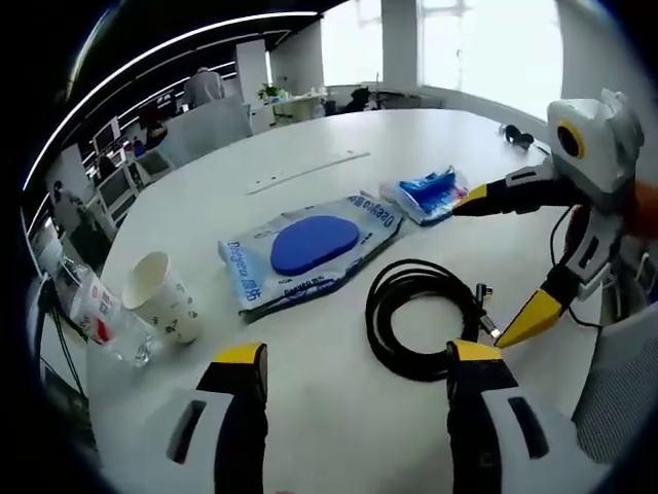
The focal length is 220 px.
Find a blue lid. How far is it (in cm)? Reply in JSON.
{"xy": [316, 239], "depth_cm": 25.1}
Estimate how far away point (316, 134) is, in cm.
65.4
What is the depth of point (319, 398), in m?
0.142
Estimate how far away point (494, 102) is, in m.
1.426
